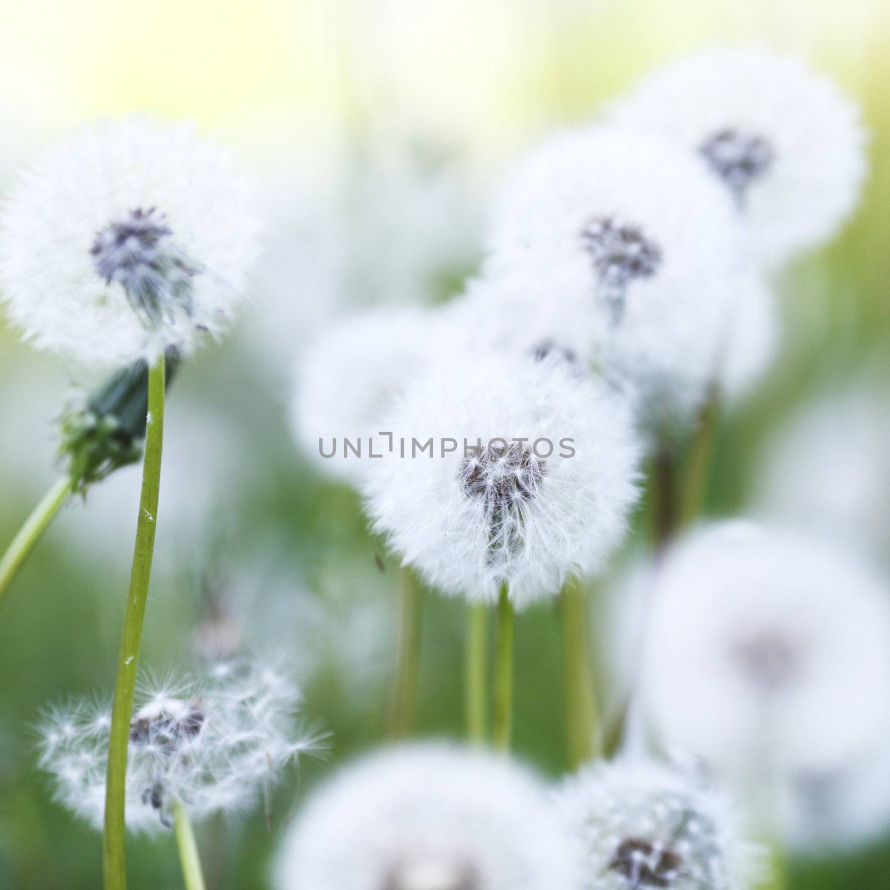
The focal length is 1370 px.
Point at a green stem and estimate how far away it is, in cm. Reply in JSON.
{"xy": [578, 678], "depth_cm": 24.8}
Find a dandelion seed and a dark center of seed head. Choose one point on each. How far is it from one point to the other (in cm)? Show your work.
Dandelion seed: at (627, 269), depth: about 24.6 cm
Dark center of seed head: at (145, 265), depth: about 20.3 cm
Gap across the image: about 7.7 cm
Depth gap = 24.6 - 20.3 = 4.3 cm
Straight-line distance = sqrt(gap across the image^2 + depth gap^2) = sqrt(7.7^2 + 4.3^2) = 8.8 cm
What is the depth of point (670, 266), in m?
0.247
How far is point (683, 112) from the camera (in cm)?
28.3
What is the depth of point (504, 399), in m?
0.219
